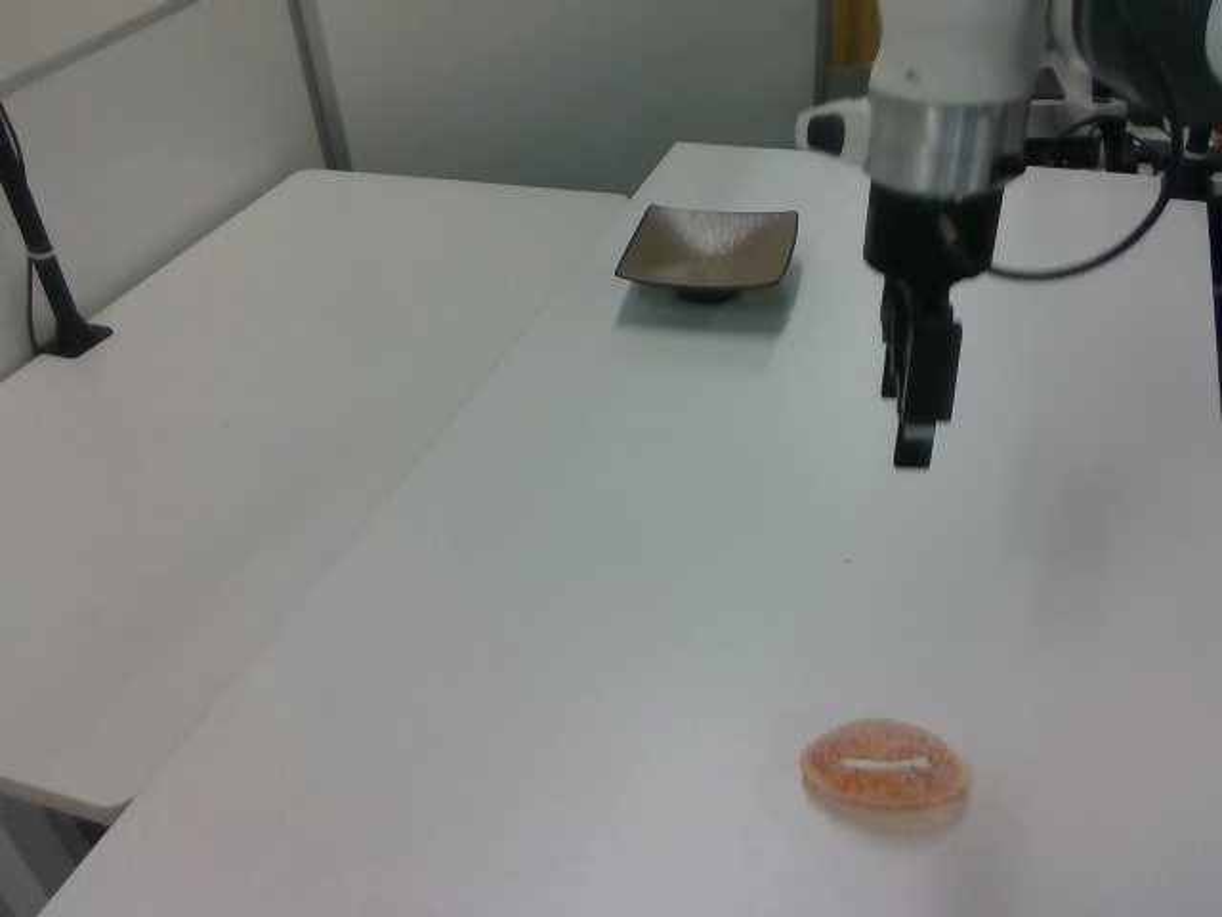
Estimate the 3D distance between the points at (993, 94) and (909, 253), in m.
0.096
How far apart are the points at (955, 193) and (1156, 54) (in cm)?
12.7
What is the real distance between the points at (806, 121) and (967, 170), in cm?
11.1
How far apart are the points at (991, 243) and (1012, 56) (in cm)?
11.0
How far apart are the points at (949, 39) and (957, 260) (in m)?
0.123
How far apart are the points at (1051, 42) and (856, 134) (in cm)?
11.1
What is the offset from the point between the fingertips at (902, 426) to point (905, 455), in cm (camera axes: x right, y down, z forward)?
-1.1, 1.9, -5.3
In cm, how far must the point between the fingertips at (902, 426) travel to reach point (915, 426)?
6.5
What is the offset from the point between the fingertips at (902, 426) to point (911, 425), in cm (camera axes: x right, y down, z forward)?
-1.0, 0.1, -6.5
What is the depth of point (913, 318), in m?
0.676
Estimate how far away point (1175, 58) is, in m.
0.539
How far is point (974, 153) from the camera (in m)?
0.622
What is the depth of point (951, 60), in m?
0.601
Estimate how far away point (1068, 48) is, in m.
0.616
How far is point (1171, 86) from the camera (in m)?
0.551
